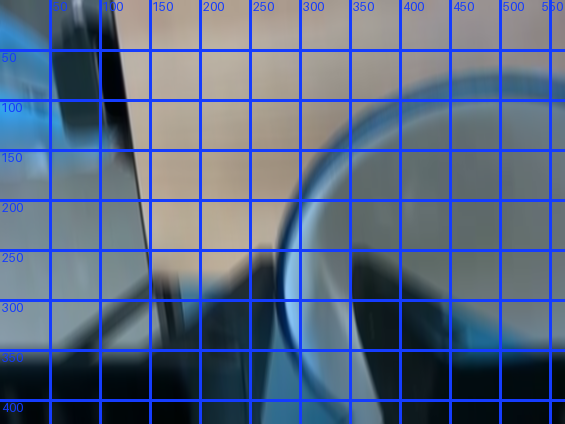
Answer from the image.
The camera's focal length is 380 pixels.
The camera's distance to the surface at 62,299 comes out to 118.7 cm.
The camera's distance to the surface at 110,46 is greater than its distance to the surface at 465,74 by 2.7 cm.
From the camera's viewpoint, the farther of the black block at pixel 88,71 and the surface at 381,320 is the black block at pixel 88,71.
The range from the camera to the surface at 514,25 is 15.3 cm.
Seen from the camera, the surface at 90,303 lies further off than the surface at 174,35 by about 99.4 cm.
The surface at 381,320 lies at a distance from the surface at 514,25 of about 14.1 cm.
